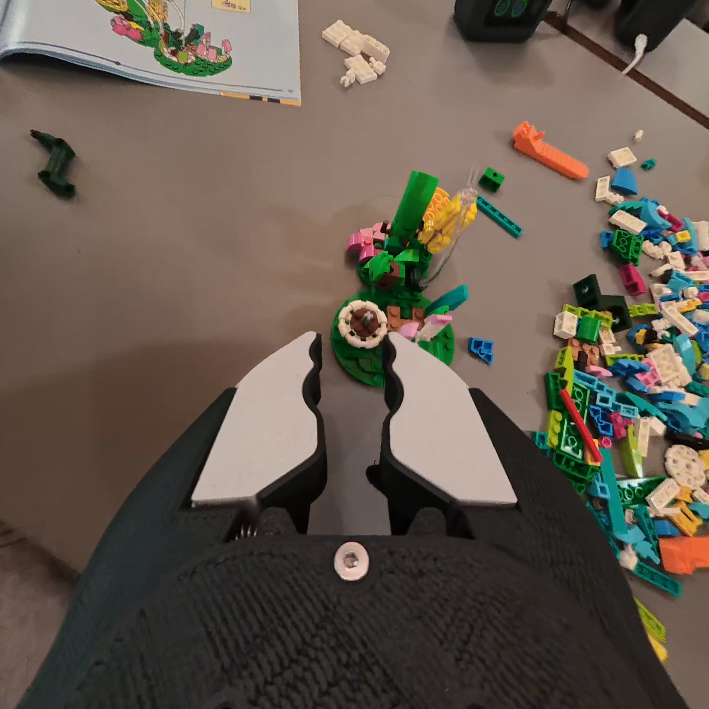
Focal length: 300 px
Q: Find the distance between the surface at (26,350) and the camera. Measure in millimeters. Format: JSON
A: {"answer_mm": 153}
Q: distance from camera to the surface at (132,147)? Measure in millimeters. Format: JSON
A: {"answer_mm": 193}
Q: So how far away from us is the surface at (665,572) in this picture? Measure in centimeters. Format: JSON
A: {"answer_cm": 18.2}
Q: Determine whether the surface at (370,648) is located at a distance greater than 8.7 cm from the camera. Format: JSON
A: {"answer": false}
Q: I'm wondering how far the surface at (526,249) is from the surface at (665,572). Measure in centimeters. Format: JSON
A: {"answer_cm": 22.7}
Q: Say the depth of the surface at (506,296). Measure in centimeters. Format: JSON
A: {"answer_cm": 21.5}
